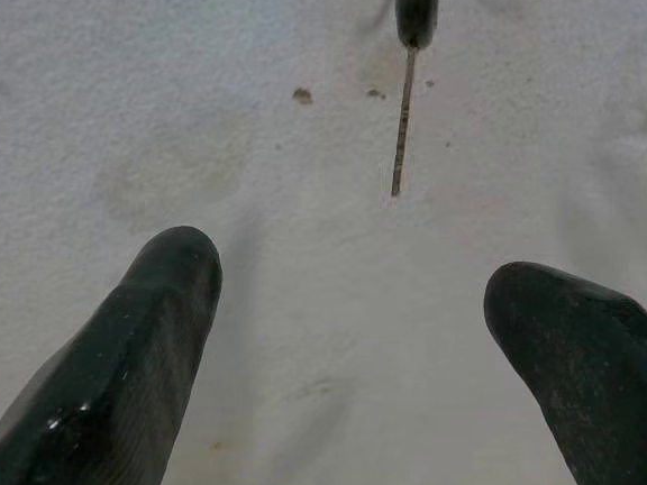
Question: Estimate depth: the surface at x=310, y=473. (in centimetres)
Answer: 33.0

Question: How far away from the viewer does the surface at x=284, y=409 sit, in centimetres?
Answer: 29.2

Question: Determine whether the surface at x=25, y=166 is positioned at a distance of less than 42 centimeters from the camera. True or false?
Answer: true

